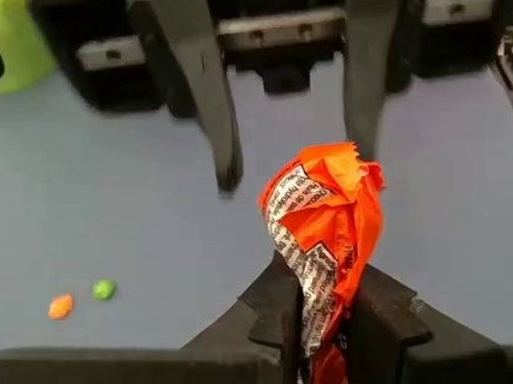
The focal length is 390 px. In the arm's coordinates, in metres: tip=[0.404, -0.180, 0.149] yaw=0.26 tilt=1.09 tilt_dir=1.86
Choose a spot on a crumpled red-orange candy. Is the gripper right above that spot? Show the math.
Crumpled red-orange candy: pixel (321, 256)
Where the gripper would land: (312, 273)
Error right in the picture ≈ 0.001 m
Error up in the picture ≈ -0.009 m (measured parallel to the ground, though from here the point appears above the landing spot)
Picture right, in the arm's axes = (cos(yaw), sin(yaw)) = (cos(0.26), sin(0.26)) = (0.966, 0.257)
Picture up, in the arm's axes = (-sin(yaw), cos(yaw)) = (-0.257, 0.966)
Move = error right × picture right + error up × picture up = 0.001 × (0.966, 0.257) + (-0.009) × (-0.257, 0.966) = (0.003, -0.008) m
Goal = tip + move = (0.404, -0.180) + (0.003, -0.008) = (0.407, -0.188) m
Length of the move = √(0.003² + (-0.008)²) = 0.009 m
Lined up (within 0.02 m)? 0.009 < 0.02, so yes
